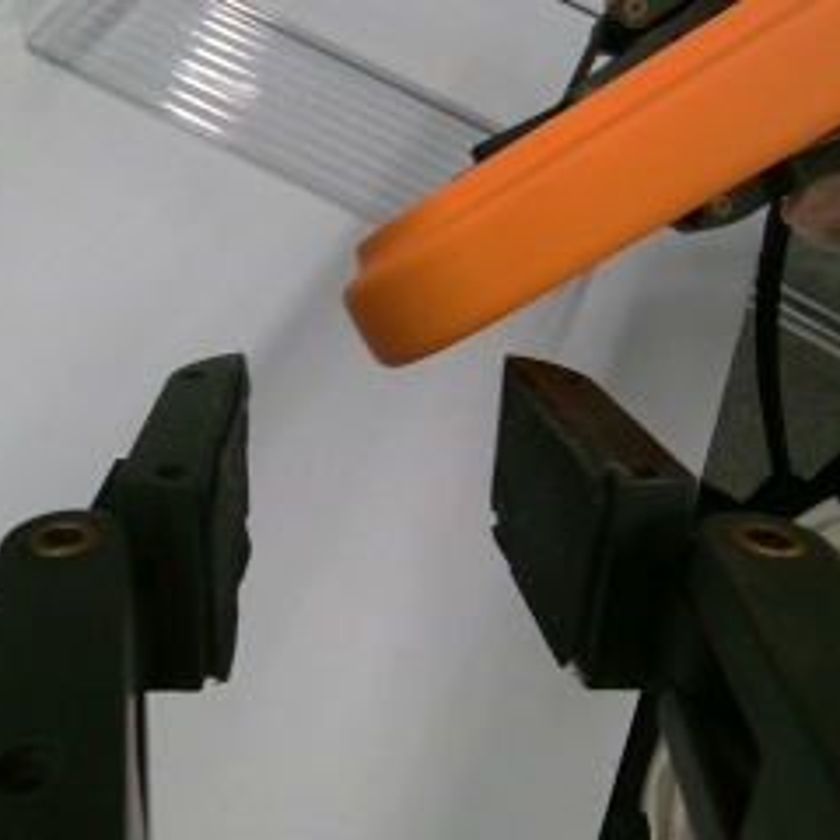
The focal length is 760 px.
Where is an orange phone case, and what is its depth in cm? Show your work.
Position in the image: (785, 64)
Opposite edges: (640, 65), (712, 193)
Size in the image = √((712 - 640)² + (193 - 65)²) = 147 px
Real size ≈ 1.5 cm
Depth = focal length · real size / size in the image = 760 · 1.5 / 147 = 7.8 cm
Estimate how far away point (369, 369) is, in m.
0.316
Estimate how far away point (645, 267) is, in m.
0.366
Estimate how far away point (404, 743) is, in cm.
25.6
